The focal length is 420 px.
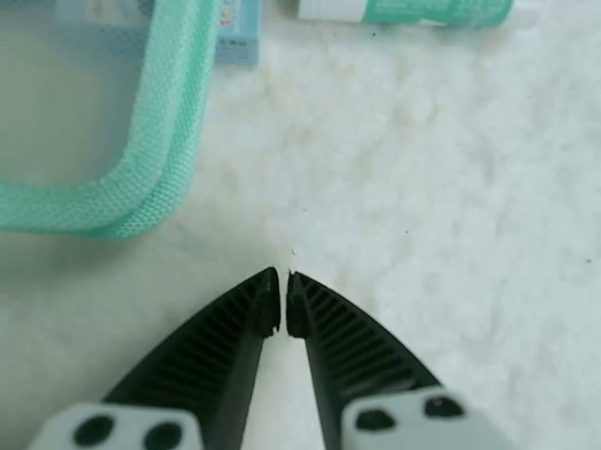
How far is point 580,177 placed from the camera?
6.96 inches

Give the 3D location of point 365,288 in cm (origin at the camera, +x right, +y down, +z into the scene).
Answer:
(2.1, 2.4, 16.1)

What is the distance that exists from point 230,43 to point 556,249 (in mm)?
149

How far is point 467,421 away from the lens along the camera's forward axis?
73 mm

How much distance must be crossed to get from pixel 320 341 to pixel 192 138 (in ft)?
0.22

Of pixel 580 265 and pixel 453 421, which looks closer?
pixel 453 421

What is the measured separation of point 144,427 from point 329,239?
0.332 ft

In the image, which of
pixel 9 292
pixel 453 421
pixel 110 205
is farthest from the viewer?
pixel 9 292

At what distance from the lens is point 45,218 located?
108mm

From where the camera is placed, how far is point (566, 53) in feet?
0.60

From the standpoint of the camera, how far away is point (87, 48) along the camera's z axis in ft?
0.52

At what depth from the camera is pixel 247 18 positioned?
14.5cm

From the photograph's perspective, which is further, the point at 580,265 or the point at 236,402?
the point at 580,265

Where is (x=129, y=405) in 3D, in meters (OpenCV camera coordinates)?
(-0.035, 0.035, 0.082)

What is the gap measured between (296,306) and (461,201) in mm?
87

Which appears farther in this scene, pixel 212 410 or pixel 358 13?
pixel 358 13

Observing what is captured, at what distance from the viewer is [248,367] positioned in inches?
4.27

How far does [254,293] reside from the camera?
124 mm

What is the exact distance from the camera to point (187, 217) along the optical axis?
15.7 centimetres

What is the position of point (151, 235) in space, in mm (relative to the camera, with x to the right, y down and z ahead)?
(-58, 4, 154)

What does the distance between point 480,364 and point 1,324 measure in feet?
0.57

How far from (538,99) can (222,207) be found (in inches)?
5.47

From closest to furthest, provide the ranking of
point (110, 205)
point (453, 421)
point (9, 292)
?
1. point (453, 421)
2. point (110, 205)
3. point (9, 292)
